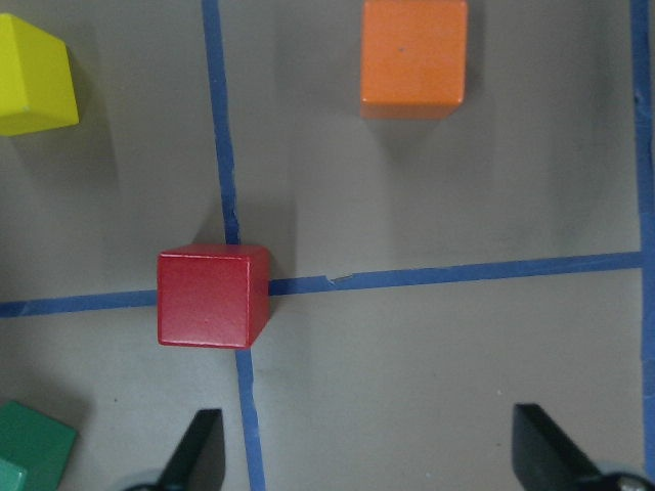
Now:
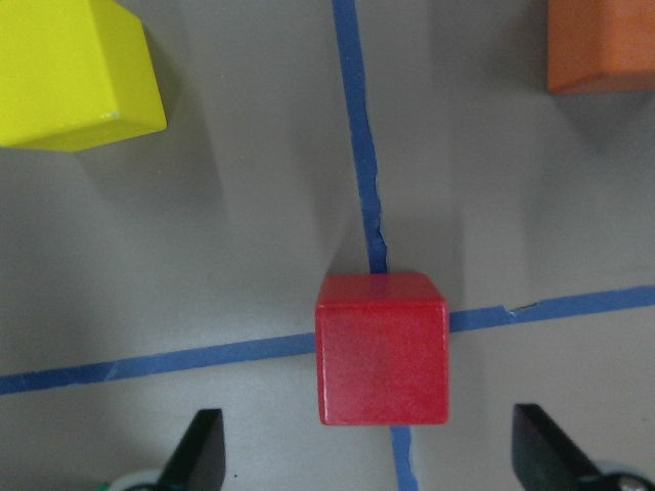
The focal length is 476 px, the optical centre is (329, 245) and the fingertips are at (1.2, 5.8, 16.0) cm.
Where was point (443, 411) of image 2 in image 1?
[243, 338]
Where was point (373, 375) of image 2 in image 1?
[193, 308]
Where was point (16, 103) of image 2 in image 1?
out of view
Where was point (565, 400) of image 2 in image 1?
[369, 353]
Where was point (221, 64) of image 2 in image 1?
[122, 79]
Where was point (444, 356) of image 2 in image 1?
[246, 296]
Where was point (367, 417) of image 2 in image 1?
[189, 339]
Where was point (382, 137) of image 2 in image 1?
[238, 141]
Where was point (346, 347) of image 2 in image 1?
[176, 286]
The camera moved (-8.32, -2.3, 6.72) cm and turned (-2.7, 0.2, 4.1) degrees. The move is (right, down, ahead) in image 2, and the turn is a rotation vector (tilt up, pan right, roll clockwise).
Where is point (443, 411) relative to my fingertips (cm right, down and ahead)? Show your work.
Match in image 1: (243, 338)
Lens distortion: small
With the camera's turn undone = (243, 338) rotated by (2.7, -0.2, -4.1) degrees = (248, 321)
Shift in x = 248 - 443 = -195 px
Pixels from centre = 248 - 329 = -81 px
Depth = (focal length × move right - pixels from centre × move ahead) / shift = (476 × (-8.32) - (-81) × 6.72) / (-195) = (-3960.32 - (-544.32)) / (-195) = -3416 / (-195) = 17.5 cm
Right of the camera = (x - centre x) × depth / focal length = (443 - 329) × 17.5 / 476 = 4.2 cm
Down from the camera = (y - centre y) × depth / focal length = (411 - 245) × 17.5 / 476 = 6.1 cm
From the fingertips = (right, down, depth) - fingertips = (4.2, 6.1, 17.5) - (1.2, 5.8, 16.0) = (3.0, 0.3, 1.5) cm
Between the fingers? maybe
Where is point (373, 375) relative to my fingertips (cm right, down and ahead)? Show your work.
Match in image 1: (193, 308)
Lens distortion: small
With the camera's turn undone = (193, 308) rotated by (2.7, -0.2, -4.1) degrees = (196, 295)
Shift in x = 196 - 373 = -177 px
Pixels from centre = 196 - 329 = -133 px
Depth = (focal length × move right - pixels from centre × move ahead) / shift = (476 × (-8.32) - (-133) × 6.72) / (-177) = (-3960.32 - (-893.76)) / (-177) = -3066.56 / (-177) = 17.3 cm
Right of the camera = (x - centre x) × depth / focal length = (373 - 329) × 17.3 / 476 = 1.6 cm
Down from the camera = (y - centre y) × depth / focal length = (375 - 245) × 17.3 / 476 = 4.7 cm
From the fingertips = (right, down, depth) - fingertips = (1.6, 4.7, 17.3) - (1.2, 5.8, 16.0) = (0.4, -1.1, 1.3) cm
Between the fingers? maybe
